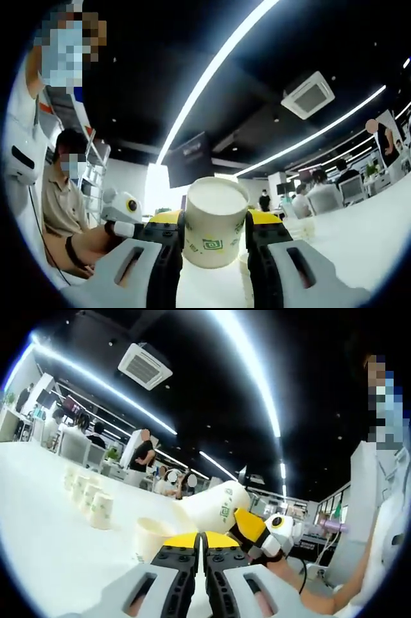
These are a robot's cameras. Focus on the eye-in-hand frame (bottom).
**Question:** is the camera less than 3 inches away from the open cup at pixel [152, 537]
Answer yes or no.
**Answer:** No.

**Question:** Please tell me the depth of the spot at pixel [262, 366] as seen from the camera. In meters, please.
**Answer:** Looks like 1.347 meters.

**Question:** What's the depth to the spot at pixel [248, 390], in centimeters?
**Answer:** The camera is 189.3 centimeters from the spot at pixel [248, 390].

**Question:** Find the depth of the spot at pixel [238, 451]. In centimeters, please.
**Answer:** About 408.5 centimeters from the camera.

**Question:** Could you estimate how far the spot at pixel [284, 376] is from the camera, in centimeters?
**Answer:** Its depth is about 132.4 centimeters.

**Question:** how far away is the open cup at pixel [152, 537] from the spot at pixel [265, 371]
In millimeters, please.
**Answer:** Somewhere around 2169 millimeters.

